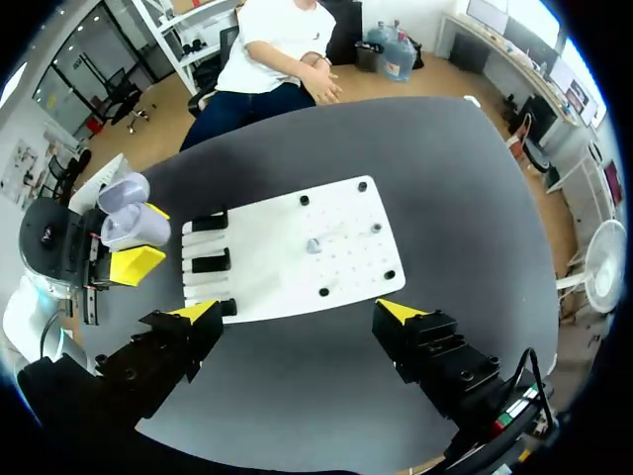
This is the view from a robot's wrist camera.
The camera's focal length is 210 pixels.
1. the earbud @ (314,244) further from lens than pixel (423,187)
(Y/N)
N
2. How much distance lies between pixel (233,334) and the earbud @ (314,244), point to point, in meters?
~0.160 m
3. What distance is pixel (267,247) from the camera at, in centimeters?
26.7 cm from the camera.
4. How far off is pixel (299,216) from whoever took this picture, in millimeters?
Depth: 275 mm.
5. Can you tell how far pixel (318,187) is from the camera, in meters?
That's 0.284 m.
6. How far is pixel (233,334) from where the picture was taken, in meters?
Looks like 0.241 m.
